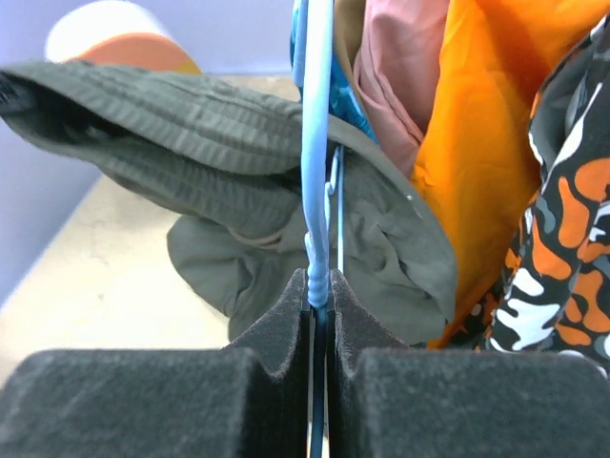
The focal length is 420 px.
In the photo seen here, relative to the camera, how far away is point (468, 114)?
0.255 m

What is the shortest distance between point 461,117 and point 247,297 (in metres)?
0.354

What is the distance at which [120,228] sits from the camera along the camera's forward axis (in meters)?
0.728

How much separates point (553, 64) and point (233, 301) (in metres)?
0.426

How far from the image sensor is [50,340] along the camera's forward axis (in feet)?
2.063

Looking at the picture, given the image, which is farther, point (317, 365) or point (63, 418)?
point (317, 365)

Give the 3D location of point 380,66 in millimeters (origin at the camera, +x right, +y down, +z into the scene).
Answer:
(48, -102, 259)

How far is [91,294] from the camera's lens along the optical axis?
2.155ft

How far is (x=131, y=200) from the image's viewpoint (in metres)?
0.760

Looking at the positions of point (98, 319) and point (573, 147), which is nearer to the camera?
point (573, 147)

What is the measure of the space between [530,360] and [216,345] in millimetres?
546

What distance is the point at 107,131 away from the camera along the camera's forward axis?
0.332m

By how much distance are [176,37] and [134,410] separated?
1026mm

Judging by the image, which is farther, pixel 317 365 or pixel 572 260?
pixel 572 260

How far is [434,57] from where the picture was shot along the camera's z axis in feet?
0.834

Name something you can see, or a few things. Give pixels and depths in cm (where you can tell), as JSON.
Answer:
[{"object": "hanger", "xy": [316, 143]}, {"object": "orange garment", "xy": [483, 143], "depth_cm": 27.7}, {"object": "shorts", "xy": [197, 124], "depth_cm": 28.8}]

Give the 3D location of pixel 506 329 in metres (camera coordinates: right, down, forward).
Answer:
(0.143, 0.071, 0.285)

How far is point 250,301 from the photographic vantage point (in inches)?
20.58
